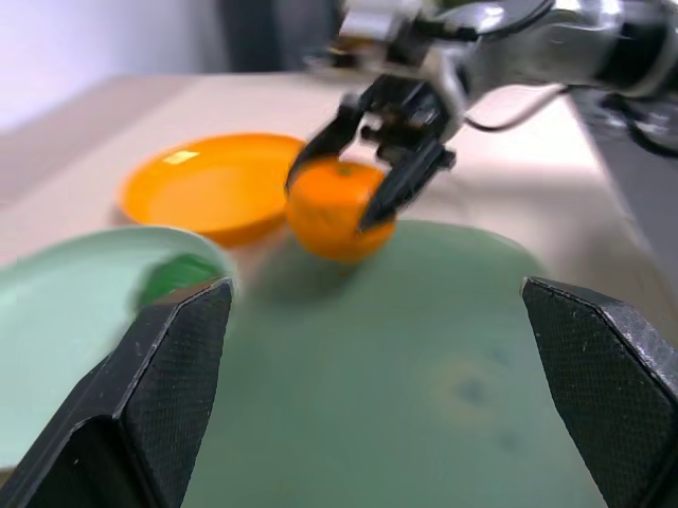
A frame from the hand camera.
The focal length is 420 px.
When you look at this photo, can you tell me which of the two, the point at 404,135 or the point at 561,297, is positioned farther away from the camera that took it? the point at 404,135
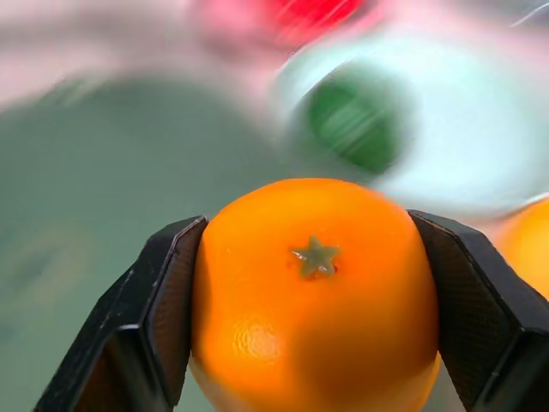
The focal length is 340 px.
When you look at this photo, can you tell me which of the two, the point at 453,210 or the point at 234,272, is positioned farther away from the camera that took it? the point at 453,210
